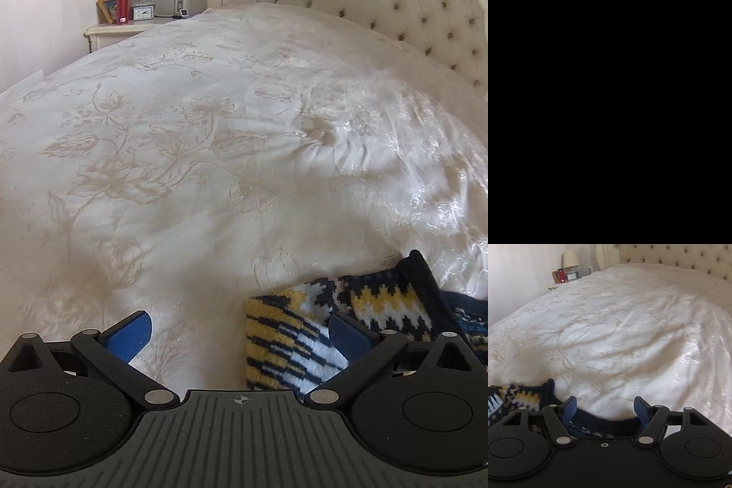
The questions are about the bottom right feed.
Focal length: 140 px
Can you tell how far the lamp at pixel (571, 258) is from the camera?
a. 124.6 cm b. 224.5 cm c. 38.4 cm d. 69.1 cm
a
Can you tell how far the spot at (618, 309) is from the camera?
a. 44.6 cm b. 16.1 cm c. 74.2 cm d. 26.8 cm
a
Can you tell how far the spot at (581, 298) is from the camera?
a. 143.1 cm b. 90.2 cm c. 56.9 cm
c
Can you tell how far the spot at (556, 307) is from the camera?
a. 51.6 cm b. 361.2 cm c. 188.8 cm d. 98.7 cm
a
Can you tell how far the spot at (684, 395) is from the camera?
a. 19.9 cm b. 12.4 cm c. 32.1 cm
a
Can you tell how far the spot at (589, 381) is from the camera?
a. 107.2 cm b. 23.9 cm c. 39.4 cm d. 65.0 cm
b
